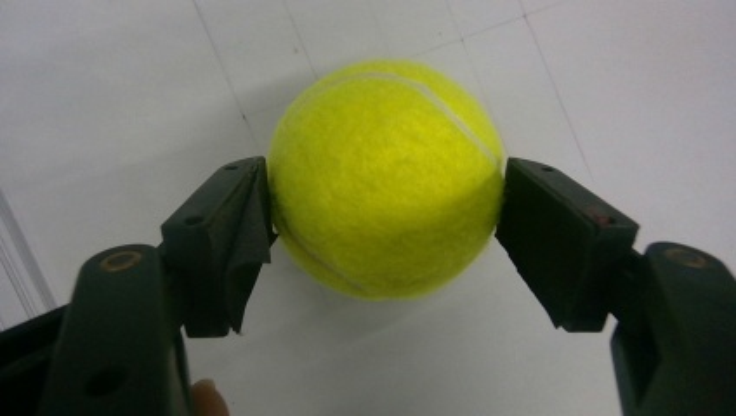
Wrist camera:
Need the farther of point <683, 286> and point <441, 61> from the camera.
point <441, 61>
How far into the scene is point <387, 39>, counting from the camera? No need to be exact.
about 0.15 m
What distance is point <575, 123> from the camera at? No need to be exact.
about 0.16 m
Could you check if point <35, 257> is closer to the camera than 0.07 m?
no
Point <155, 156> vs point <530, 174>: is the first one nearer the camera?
no
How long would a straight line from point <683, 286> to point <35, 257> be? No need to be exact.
about 0.17 m
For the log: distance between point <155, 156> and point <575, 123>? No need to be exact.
about 0.17 m
